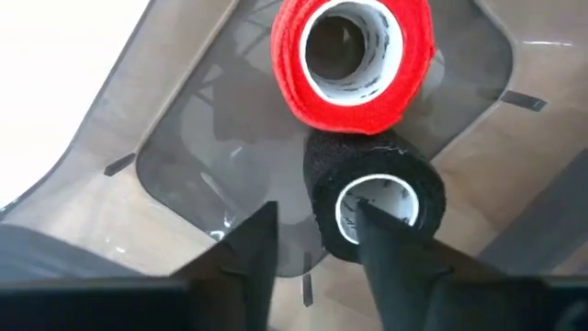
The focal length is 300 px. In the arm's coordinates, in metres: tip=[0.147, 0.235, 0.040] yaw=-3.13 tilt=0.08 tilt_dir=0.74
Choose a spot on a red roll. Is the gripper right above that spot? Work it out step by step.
Red roll: pixel (354, 60)
Spot straight below the gripper: (322, 216)
Gap right in the image ~ 0.015 m
Gap up in the image ~ 0.050 m
Image right, in the arm's axes = (cos(yaw), sin(yaw)) = (cos(-3.13), sin(-3.13)) = (-1.000, -0.012)
Image up, in the arm's axes = (-sin(yaw), cos(yaw)) = (0.012, -1.000)
Move = gap right * image right + gap up * image up = 0.015 * (-1.000, -0.012) + 0.050 * (0.012, -1.000) = (-0.014, -0.050) m
Goal = tip + move = (0.147, 0.235) + (-0.014, -0.050) = (0.133, 0.185) m
Length of the move = sqrt((-0.014)**2 + (-0.050)**2) = 0.052 m
Lined up (within 0.02 m)? 0.052 >= 0.02, so no
